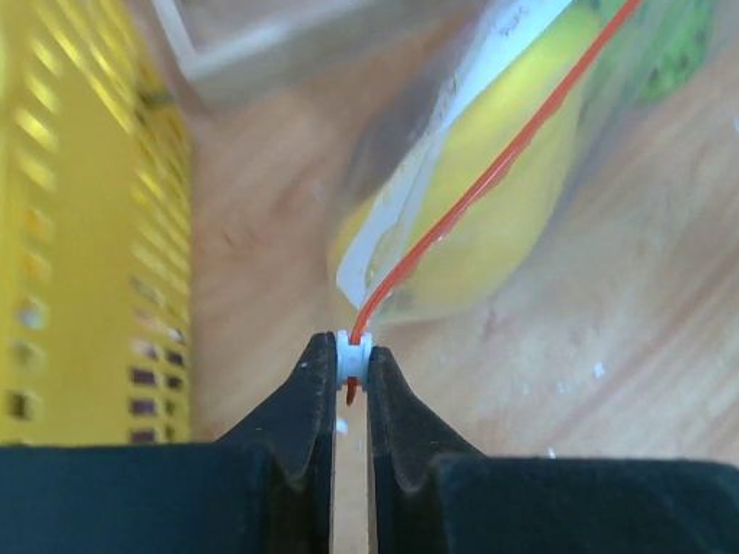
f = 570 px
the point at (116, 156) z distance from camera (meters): 0.259
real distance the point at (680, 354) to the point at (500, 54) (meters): 0.247
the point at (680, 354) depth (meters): 0.349
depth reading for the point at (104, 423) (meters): 0.231
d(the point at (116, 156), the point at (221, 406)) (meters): 0.176
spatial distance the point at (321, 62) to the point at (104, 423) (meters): 0.287
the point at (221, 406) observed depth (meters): 0.363
